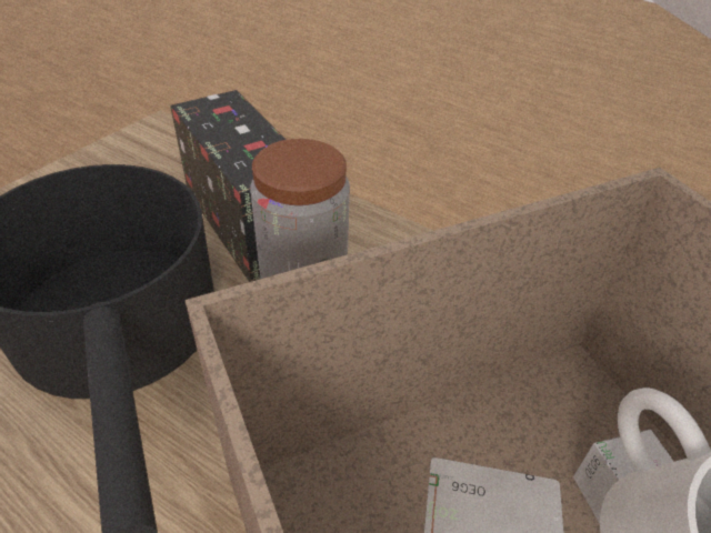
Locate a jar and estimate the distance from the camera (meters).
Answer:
[299, 204], 0.375 meters

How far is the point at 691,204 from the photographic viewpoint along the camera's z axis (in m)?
0.342

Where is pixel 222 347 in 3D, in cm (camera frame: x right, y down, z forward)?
(-6.7, 4.1, 28.8)

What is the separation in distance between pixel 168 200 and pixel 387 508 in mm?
302

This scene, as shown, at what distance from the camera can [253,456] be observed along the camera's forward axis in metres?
0.210

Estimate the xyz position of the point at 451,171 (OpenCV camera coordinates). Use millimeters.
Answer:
(379, -375, 2256)

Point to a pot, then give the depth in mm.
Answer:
(88, 262), 522 mm

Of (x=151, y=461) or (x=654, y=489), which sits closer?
(x=654, y=489)

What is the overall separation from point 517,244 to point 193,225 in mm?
269

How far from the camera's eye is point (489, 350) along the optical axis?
0.410 m

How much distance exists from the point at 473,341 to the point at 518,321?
3.6cm

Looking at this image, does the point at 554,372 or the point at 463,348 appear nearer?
the point at 463,348

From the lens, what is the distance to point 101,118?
2.470 m

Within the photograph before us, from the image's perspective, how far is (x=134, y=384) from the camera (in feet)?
1.392

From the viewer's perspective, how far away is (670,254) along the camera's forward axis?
365mm

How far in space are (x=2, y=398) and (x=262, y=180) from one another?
0.255m

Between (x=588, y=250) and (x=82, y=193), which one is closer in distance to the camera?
(x=588, y=250)

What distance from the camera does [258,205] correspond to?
1.275 ft

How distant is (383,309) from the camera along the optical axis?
12.79 inches

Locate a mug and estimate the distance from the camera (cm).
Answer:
(664, 485), 25.5 cm
